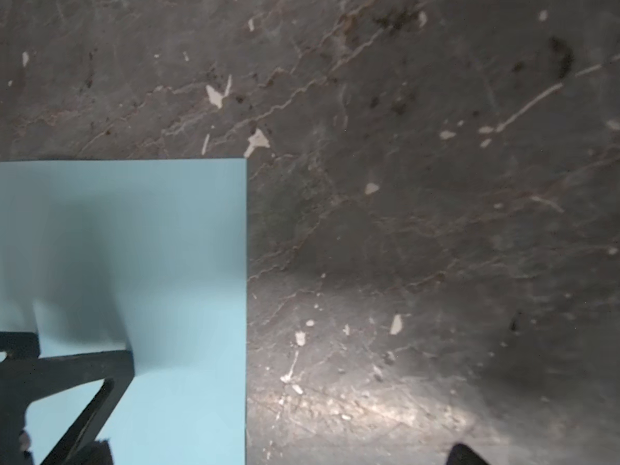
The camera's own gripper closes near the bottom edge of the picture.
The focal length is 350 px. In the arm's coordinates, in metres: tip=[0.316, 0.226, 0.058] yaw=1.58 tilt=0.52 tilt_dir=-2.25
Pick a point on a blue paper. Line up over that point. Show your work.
Blue paper: pixel (106, 250)
Going straight down, the gripper lands at: (322, 380)
Offset right in the image ≈ -0.109 m
Offset up in the image ≈ 0.043 m
Image right, in the arm's axes = (cos(yaw), sin(yaw)) = (cos(1.58), sin(1.58)) = (-0.009, 1.000)
Image up, in the arm's axes = (-sin(yaw), cos(yaw)) = (-1.000, -0.009)
Move = offset right × image right + offset up × image up = -0.109 × (-0.009, 1.000) + 0.043 × (-1.000, -0.009) = (-0.042, -0.109) m
Target = tip + move = (0.316, 0.226) + (-0.042, -0.109) = (0.274, 0.117) m
Distance to move = √((-0.042)² + (-0.109)²) = 0.117 m
Lined up already (within 0.02 m)? 0.117 ≥ 0.02, so no
